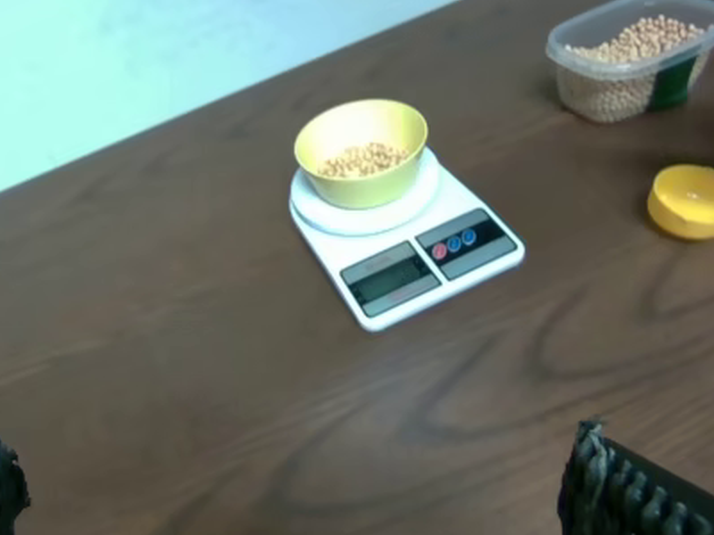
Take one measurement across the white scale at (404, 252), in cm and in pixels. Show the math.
Physical size ≈ 15.0 cm
Opposite edges: (320, 260), (467, 189)
Size in pixels = sqrt((467 - 320)^2 + (260 - 189)^2) = 163 px
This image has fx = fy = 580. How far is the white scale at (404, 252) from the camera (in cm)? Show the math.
Depth = focal length * physical size / size in pixels = 580 * 15.0 / 163 = 53.4 cm
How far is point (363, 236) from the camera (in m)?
0.515
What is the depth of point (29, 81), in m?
0.702
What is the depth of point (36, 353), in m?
0.534
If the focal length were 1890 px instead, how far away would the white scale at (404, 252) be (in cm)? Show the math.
Depth = focal length * physical size / size in pixels = 1890 * 15.0 / 163 = 173.9 cm
